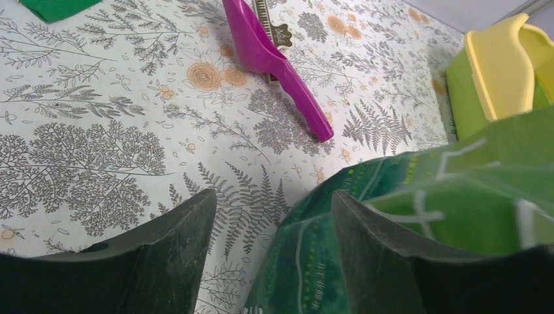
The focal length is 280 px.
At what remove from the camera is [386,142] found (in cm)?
44.6

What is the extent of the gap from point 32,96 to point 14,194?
0.088 metres

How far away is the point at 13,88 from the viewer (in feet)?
0.790

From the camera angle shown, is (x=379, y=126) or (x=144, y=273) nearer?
(x=144, y=273)

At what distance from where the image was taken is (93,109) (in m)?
0.264

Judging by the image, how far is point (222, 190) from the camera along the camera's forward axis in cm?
29.5

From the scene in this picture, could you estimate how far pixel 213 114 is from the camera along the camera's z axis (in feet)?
1.054

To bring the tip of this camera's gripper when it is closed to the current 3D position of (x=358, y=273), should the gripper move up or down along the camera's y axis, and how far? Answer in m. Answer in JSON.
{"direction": "down", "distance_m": 0.024}

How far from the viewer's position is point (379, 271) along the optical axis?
0.083 meters

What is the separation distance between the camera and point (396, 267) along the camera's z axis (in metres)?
0.072

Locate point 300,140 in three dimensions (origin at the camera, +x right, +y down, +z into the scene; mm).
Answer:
(28, -26, 367)

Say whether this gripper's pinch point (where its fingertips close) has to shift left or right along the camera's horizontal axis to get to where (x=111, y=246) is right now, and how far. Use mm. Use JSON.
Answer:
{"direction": "left", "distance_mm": 43}

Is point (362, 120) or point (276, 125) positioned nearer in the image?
point (276, 125)

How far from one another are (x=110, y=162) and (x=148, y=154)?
0.110 feet

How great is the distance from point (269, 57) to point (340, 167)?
0.169 metres

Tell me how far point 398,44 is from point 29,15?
1.917ft

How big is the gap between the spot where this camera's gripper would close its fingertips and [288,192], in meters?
0.183

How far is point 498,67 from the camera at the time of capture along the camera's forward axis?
1.602 feet

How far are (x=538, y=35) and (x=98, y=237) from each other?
812mm

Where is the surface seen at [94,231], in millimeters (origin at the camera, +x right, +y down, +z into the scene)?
(-153, 60, 232)

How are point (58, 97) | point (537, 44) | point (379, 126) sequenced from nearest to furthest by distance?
point (58, 97) → point (379, 126) → point (537, 44)

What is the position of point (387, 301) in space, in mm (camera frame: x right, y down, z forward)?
(30, 39, 78)

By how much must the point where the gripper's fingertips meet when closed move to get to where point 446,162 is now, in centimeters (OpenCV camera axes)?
(11.2, -1.7, 3.3)

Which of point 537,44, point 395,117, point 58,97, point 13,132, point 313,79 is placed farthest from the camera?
point 537,44

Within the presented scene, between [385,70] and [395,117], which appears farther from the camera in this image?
[385,70]

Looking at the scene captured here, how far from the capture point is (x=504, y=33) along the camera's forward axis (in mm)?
498

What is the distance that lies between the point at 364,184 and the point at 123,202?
0.208 meters
